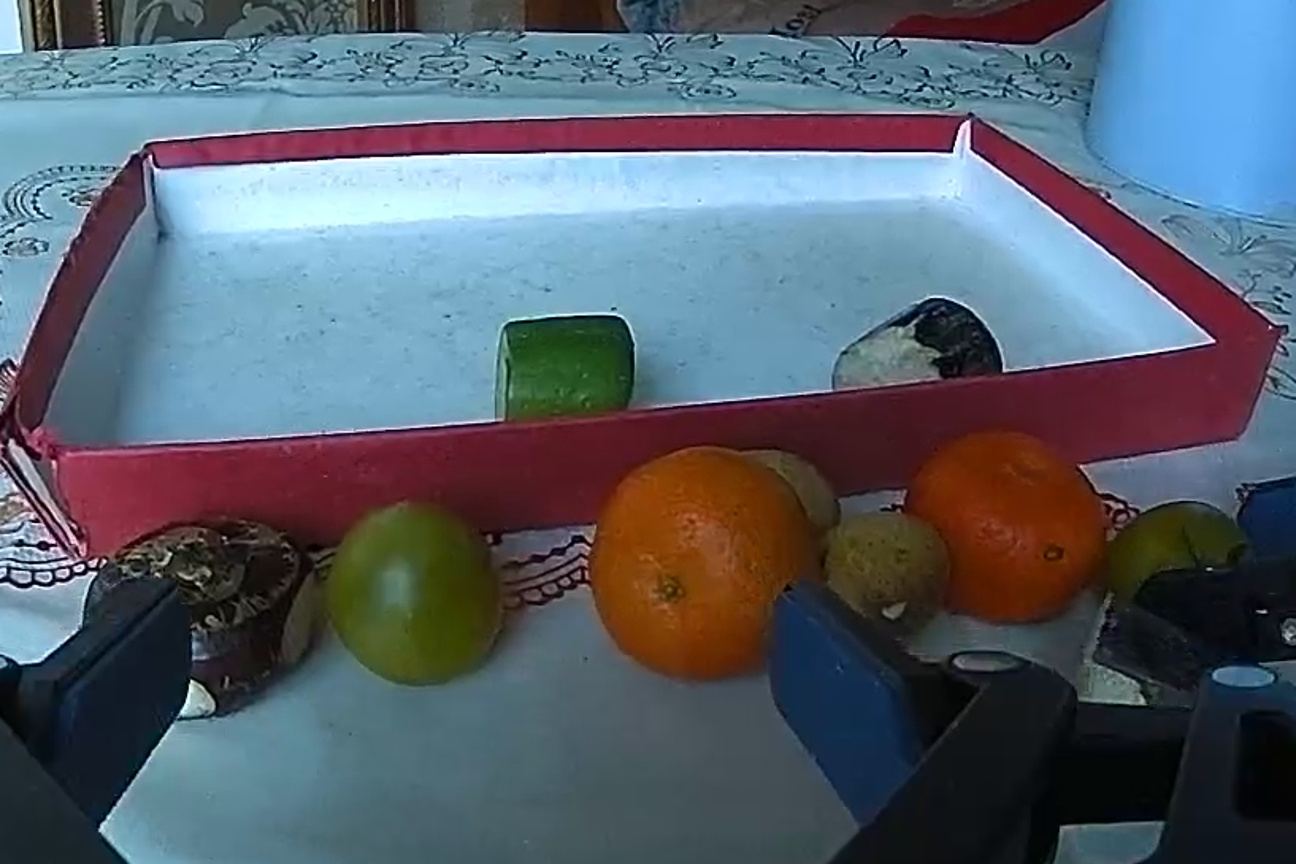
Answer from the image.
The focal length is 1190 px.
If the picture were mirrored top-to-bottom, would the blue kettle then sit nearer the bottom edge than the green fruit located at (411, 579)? yes
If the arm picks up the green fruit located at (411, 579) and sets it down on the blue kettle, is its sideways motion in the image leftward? no
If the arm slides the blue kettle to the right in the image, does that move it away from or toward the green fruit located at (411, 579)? away from
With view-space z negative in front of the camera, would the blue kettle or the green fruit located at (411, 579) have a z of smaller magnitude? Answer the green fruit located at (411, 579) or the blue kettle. the green fruit
